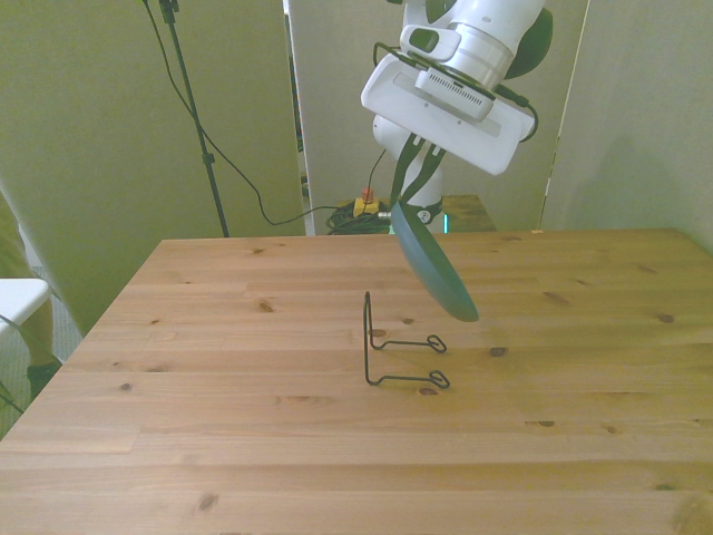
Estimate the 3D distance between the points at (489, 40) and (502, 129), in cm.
9.8
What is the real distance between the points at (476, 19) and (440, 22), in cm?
9.5
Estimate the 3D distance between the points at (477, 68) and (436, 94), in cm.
5.6
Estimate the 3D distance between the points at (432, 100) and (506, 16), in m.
0.11
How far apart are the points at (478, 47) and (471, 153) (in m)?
0.12
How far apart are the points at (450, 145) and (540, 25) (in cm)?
20.7
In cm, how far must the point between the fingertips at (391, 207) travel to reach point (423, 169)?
6.5
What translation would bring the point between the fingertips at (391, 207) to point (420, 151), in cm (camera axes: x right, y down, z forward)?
3.3, -6.6, -3.5
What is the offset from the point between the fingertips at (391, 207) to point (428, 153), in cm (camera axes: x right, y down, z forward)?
4.3, -6.3, -3.5
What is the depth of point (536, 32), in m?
0.56
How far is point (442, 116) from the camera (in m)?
0.52
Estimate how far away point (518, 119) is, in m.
0.51
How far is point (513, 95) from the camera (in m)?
0.52
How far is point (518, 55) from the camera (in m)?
0.57
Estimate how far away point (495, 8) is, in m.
0.46
